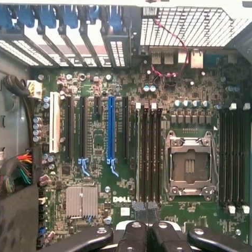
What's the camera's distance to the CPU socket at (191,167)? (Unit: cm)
Around 30.3 centimetres.
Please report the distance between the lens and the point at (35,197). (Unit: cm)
Depth: 28.0 centimetres.
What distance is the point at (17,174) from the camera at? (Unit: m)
0.275 metres from the camera.
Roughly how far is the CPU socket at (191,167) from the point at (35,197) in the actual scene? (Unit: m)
About 0.223 metres.
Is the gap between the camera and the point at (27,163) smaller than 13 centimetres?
no
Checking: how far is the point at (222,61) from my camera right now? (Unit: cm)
About 30.2 centimetres.
